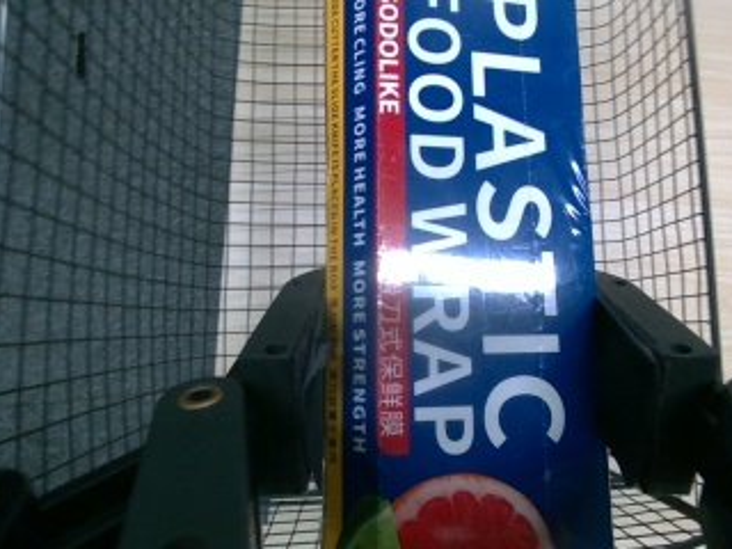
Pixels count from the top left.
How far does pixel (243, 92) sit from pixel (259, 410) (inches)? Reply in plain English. The estimated distance from pixel (243, 92) to pixel (259, 410) is 12.6 inches.
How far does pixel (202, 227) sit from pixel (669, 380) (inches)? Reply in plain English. The estimated distance from pixel (202, 227) to pixel (669, 380) is 13.0 inches.
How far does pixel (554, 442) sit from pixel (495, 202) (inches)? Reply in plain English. The estimated distance from pixel (554, 442) to pixel (495, 202) is 1.7 inches.
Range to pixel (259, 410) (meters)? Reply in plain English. The estimated depth of pixel (259, 410) from the camera is 0.075 meters.
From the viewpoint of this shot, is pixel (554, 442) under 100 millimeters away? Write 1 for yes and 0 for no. 1
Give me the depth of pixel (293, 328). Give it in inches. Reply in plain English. Pixel (293, 328) has a depth from the camera of 3.2 inches.
